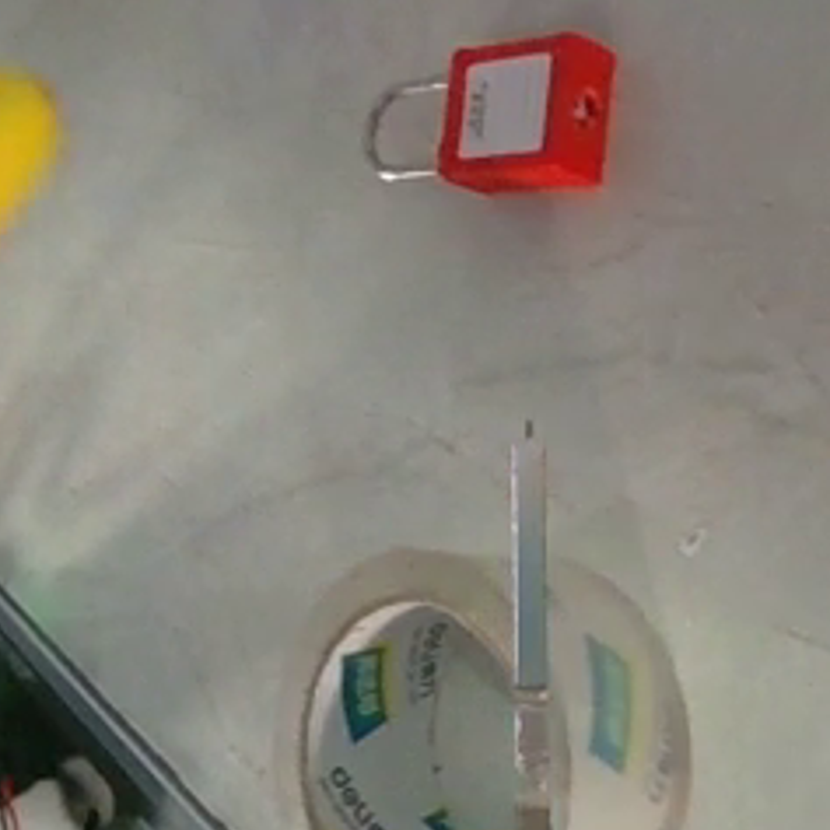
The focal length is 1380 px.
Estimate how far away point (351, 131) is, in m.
0.450
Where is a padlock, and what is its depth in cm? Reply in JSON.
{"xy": [527, 103], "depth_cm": 37.3}
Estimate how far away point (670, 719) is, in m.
0.338
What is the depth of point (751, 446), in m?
0.339
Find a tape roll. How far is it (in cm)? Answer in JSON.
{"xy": [397, 726], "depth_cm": 38.4}
